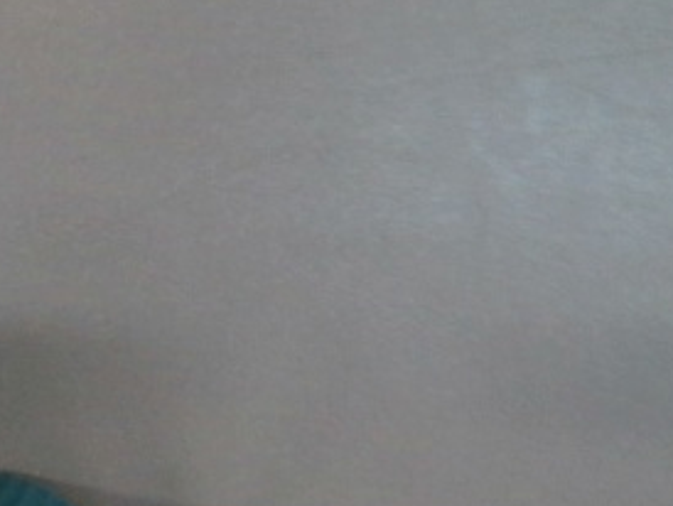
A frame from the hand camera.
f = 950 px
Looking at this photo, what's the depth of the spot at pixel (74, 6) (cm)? 25.5
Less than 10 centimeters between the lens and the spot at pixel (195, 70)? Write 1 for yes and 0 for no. 0
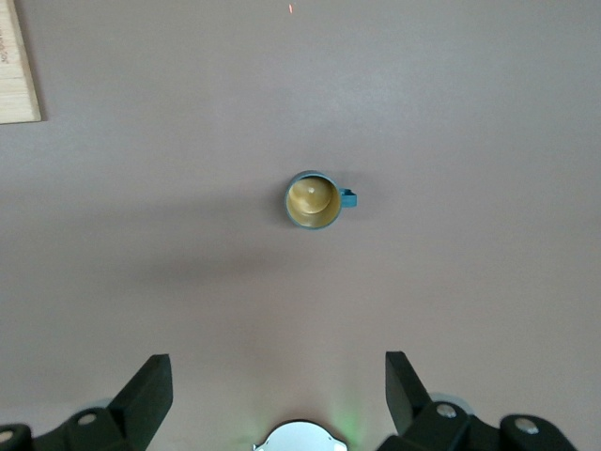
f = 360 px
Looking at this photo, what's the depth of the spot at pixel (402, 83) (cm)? 57.0
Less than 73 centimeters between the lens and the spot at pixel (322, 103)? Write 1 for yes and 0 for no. 1
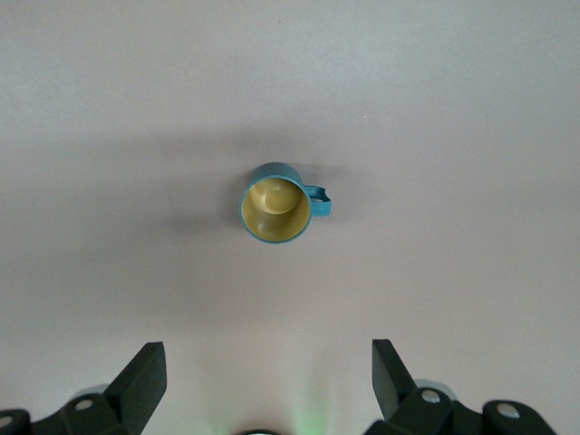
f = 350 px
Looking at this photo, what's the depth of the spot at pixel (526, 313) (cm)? 56.0
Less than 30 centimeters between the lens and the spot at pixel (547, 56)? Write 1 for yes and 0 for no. 0
